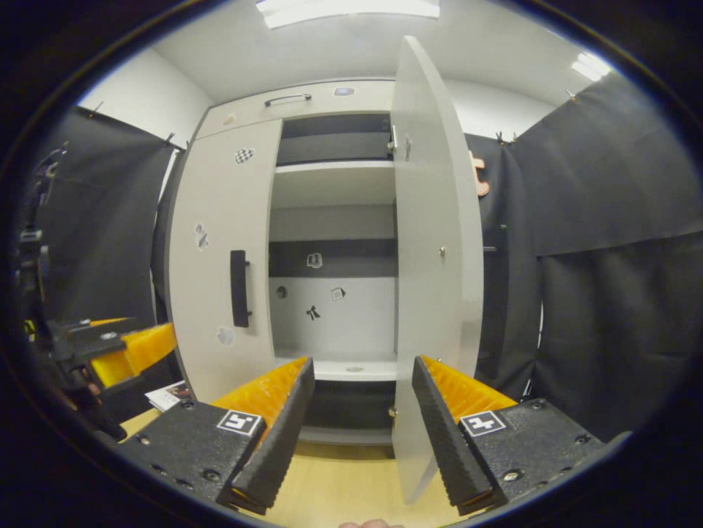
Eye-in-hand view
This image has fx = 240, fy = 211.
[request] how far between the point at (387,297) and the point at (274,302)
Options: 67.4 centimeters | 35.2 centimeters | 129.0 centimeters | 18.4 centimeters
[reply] 35.2 centimeters
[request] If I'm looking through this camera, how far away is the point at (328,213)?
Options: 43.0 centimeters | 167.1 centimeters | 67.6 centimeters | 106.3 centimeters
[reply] 67.6 centimeters
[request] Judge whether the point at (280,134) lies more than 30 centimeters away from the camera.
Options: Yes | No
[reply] Yes
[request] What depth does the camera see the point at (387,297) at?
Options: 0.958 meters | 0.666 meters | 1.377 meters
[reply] 0.666 meters
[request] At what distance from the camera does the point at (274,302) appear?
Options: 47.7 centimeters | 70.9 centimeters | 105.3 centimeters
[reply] 70.9 centimeters
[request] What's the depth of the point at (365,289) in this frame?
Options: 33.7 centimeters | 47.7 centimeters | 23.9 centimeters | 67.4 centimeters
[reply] 67.4 centimeters
